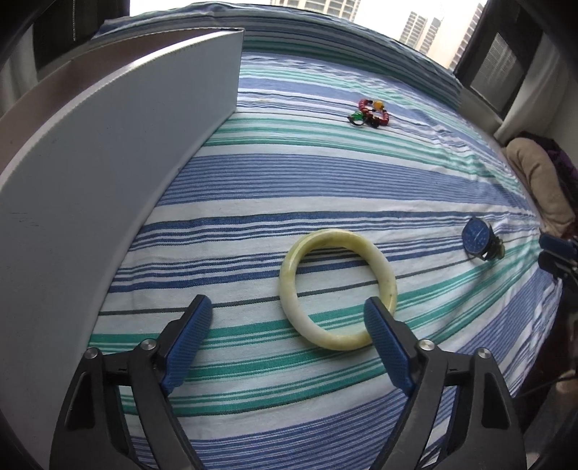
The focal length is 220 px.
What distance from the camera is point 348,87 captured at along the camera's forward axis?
33.6 cm

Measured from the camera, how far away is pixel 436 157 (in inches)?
10.65

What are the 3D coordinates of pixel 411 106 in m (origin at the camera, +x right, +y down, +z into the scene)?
(0.272, -0.291, 0.369)

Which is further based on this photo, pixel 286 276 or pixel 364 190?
pixel 364 190

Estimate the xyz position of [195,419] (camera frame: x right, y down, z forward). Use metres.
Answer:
(-0.049, 0.096, 0.082)

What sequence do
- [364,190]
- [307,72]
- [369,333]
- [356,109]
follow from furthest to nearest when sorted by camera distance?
[307,72] → [356,109] → [364,190] → [369,333]

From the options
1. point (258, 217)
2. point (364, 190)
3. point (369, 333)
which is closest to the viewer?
point (369, 333)

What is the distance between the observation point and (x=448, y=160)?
0.281m

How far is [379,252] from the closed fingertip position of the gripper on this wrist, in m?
0.072

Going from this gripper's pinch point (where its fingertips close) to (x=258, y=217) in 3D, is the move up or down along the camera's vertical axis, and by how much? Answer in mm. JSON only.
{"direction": "up", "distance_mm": 50}

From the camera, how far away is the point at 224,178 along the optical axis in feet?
0.545

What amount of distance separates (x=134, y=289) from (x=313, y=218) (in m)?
0.132

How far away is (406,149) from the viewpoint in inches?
10.03

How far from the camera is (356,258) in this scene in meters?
0.152

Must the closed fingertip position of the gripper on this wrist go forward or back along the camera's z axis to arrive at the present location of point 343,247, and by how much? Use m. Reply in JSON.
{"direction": "forward", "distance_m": 0.022}

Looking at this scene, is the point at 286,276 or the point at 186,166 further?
the point at 186,166

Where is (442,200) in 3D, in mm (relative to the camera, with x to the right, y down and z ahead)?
(183, -46, 214)

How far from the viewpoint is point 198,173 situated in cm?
16.4

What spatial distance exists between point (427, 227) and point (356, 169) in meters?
0.090

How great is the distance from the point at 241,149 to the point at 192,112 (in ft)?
0.191

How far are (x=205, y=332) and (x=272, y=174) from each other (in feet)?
0.423

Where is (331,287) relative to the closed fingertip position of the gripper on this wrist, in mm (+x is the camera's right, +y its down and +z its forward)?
(29, -4, 7)

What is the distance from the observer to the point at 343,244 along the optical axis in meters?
0.150

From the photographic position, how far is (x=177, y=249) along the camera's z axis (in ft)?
0.427

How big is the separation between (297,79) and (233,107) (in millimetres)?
177

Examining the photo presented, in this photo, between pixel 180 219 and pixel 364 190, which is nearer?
pixel 180 219

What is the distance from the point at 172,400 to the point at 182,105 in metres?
0.185
